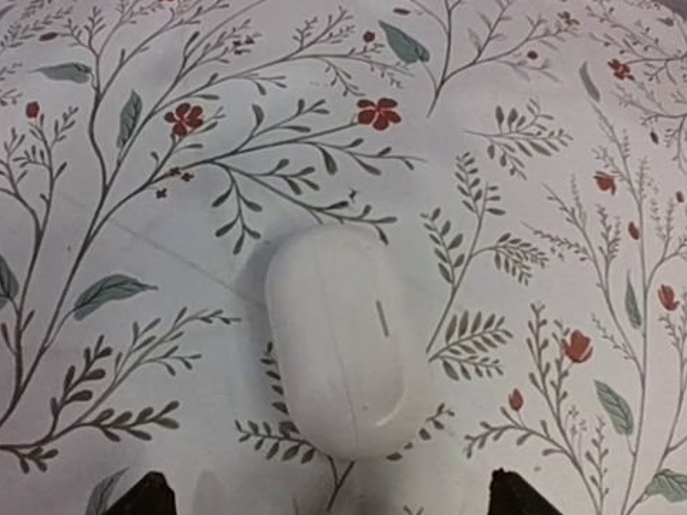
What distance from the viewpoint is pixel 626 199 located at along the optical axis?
0.618 feet

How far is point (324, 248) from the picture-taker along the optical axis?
0.439ft

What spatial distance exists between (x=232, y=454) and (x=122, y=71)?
15.7cm

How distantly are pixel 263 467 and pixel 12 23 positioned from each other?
240mm

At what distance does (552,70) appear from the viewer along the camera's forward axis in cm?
22.0

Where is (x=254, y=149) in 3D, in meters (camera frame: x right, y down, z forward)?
(-0.032, -0.039, 0.170)

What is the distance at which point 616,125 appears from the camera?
0.689 feet

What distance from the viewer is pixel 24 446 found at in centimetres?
11.3

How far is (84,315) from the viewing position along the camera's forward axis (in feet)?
0.44

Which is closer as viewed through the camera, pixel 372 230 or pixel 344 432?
pixel 344 432

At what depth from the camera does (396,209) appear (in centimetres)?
16.7

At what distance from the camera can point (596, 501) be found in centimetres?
13.0

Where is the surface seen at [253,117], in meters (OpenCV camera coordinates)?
(-0.034, -0.053, 0.177)

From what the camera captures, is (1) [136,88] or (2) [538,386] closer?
(2) [538,386]

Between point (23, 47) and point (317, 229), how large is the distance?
0.577ft

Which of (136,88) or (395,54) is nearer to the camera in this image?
(136,88)

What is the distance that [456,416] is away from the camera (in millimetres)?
137

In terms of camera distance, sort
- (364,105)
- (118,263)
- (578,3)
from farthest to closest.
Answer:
(578,3) > (364,105) > (118,263)

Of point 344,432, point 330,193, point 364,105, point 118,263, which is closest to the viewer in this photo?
point 344,432

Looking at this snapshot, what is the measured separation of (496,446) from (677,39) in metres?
0.33

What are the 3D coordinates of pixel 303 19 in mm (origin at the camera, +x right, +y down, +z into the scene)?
(-18, -112, 208)

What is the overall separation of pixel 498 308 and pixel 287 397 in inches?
3.05

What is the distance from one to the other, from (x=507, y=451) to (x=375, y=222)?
0.09 m
